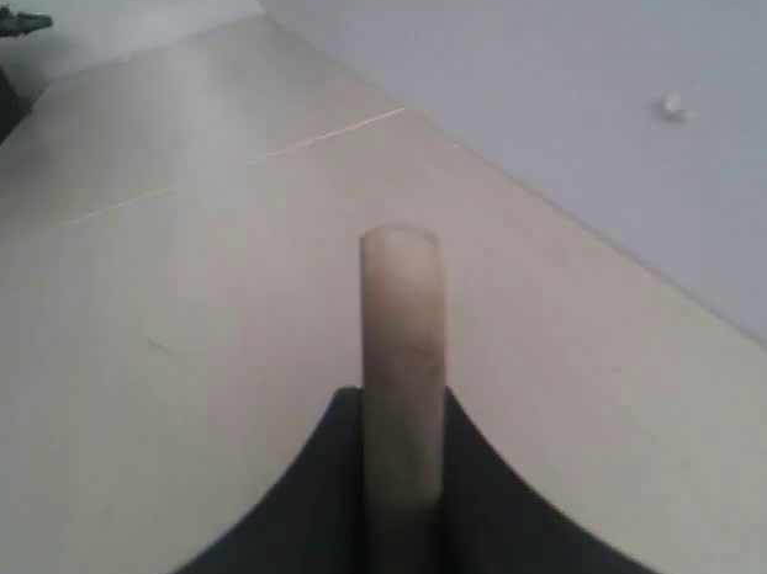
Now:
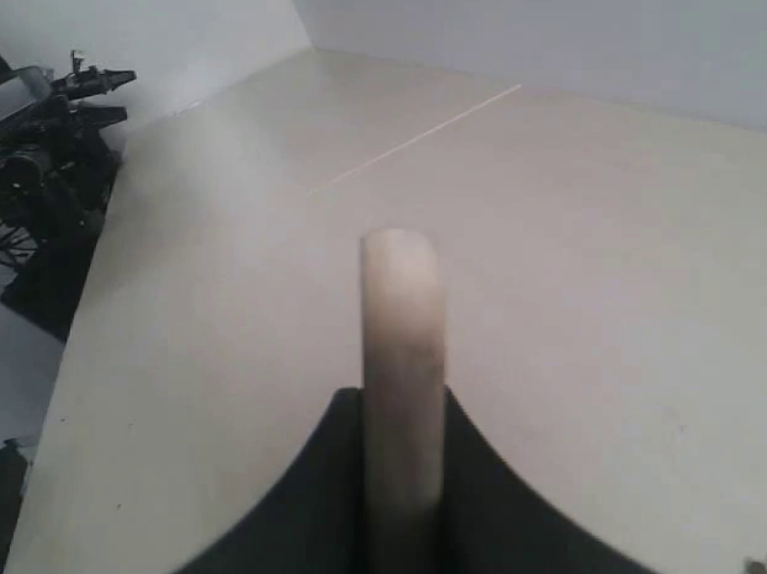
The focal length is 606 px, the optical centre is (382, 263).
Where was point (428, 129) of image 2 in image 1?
[300, 143]
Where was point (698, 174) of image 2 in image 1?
[492, 260]
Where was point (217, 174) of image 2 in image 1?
[97, 148]
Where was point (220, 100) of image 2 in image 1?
[150, 58]
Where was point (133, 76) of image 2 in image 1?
[50, 23]
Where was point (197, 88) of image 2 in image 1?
[132, 40]
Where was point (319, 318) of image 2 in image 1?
[78, 356]
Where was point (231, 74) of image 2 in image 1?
[170, 31]
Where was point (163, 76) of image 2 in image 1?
[96, 23]
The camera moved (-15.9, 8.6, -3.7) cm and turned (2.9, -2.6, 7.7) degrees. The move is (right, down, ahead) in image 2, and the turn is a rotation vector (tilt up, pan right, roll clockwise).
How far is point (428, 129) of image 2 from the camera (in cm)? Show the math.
In image 1: (300, 143)
Lens distortion: small
Corrected for the turn = (300, 143) rotated by (-2.9, 2.6, -7.7) degrees = (315, 185)
Shift in x = 315 - 428 = -113 px
Pixels from centre = 315 - 382 = -67 px
Depth = (focal length * move right - pixels from centre * move ahead) / shift = (606 * (-15.9) - (-67) * (-3.7)) / (-113) = (-9635.4 - 247.9) / (-113) = -9883.3 / (-113) = 87.5 cm
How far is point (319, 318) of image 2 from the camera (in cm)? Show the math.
In image 1: (78, 356)
Lens distortion: small
Corrected for the turn = (78, 356) rotated by (-2.9, 2.6, -7.7) degrees = (126, 423)
Shift in x = 126 - 319 = -193 px
Pixels from centre = 126 - 382 = -256 px
Depth = (focal length * move right - pixels from centre * move ahead) / shift = (606 * (-15.9) - (-256) * (-3.7)) / (-193) = (-9635.4 - 947.2) / (-193) = -10582.6 / (-193) = 54.8 cm
